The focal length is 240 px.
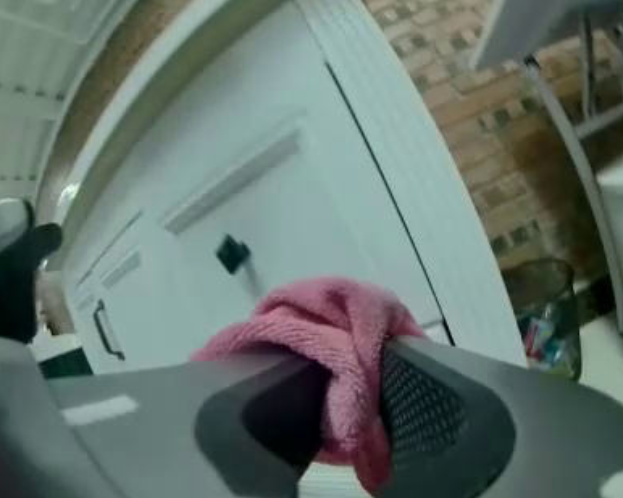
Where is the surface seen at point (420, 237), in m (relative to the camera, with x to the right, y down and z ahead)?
(0.077, -0.007, 0.162)

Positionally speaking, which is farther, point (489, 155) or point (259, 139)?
point (489, 155)

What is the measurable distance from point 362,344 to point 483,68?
599 millimetres

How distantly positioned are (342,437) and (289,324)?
0.052 metres

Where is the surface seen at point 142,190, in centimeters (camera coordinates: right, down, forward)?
(-22.1, -6.8, 29.1)

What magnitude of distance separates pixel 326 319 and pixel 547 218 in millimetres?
674

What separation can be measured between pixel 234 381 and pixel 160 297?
299 millimetres

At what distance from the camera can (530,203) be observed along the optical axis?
17.71 inches

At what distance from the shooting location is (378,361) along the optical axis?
0.098m

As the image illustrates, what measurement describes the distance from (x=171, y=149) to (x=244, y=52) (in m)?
0.134

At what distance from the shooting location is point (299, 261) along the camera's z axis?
0.211 meters

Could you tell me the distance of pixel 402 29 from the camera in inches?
19.54

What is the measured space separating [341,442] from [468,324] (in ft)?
0.418

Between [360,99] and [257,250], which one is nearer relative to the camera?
[360,99]

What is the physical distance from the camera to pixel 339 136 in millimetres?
171

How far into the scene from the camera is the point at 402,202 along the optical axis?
162 millimetres

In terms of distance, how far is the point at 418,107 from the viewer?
14.3 cm

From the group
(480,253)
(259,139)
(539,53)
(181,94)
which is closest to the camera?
(480,253)

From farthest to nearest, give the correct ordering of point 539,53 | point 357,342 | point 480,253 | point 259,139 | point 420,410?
1. point 539,53
2. point 259,139
3. point 480,253
4. point 357,342
5. point 420,410

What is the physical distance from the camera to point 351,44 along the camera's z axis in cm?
15.1

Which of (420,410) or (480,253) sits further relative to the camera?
(480,253)

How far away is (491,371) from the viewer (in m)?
0.060

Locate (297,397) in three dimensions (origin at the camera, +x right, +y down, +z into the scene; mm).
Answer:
(-6, 52, 82)
